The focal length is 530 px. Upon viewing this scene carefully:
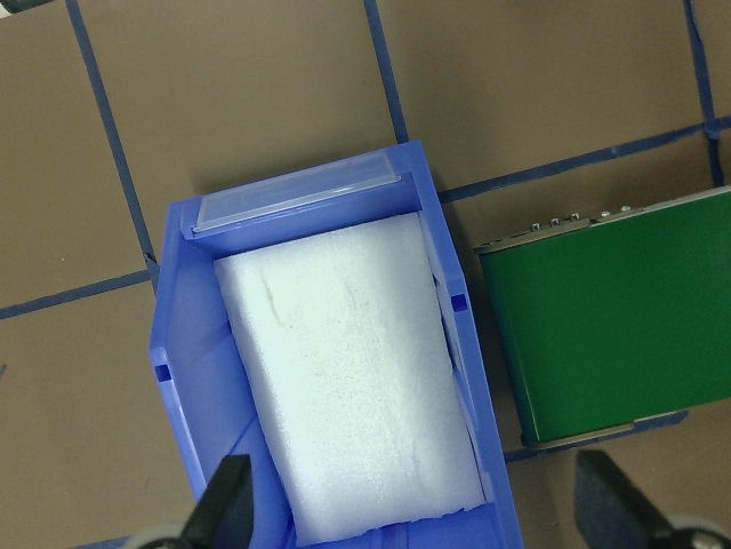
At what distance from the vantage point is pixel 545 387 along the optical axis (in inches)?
15.51

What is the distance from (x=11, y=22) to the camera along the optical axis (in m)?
0.448

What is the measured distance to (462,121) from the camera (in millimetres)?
442

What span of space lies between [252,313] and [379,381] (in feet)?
0.392

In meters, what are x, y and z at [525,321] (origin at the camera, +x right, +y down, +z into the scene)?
(0.115, 0.033, 0.388)

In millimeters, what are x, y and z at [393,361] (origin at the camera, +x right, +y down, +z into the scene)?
(21, 71, 440)

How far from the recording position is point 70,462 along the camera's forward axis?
1.638 feet

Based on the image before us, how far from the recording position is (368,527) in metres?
0.458

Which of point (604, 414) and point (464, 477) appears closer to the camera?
point (604, 414)

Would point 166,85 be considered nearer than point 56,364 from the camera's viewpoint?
Yes

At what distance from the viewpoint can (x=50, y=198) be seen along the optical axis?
0.466 meters

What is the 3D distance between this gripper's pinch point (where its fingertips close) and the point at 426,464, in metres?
0.310

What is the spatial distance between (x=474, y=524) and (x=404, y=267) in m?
0.222

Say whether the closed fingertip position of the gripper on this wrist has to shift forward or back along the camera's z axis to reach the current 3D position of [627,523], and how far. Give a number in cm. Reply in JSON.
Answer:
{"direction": "back", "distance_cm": 4.4}

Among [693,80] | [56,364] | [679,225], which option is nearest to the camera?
[679,225]

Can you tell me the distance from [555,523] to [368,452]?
0.628 ft

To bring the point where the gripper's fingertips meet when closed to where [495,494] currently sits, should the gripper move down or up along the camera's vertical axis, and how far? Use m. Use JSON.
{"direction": "down", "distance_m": 0.082}

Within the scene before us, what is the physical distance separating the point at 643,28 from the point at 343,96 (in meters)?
0.249

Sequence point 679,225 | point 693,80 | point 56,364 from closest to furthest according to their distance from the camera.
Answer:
point 679,225 < point 693,80 < point 56,364

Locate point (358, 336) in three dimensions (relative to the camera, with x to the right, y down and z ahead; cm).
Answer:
(-0.9, 5.0, 43.8)

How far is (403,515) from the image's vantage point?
45.6 cm

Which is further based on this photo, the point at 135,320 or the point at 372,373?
the point at 135,320

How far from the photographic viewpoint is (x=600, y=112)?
0.435 m

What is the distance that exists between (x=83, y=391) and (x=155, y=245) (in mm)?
155

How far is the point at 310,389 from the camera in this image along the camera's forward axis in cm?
44.5

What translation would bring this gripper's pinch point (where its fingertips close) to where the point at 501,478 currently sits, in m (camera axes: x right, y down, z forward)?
(0.072, 0.071, 0.175)

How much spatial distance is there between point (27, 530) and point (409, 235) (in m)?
0.466
